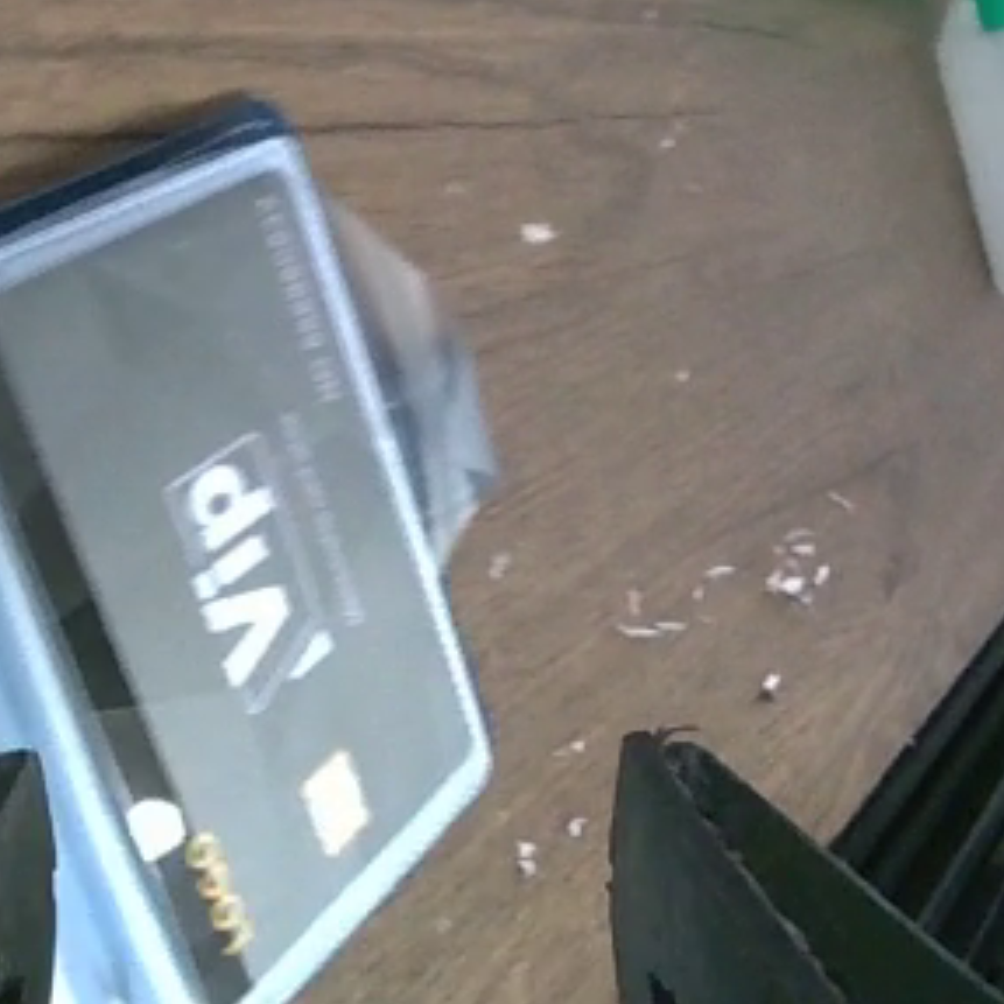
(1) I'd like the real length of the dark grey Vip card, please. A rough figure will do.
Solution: 3 in.
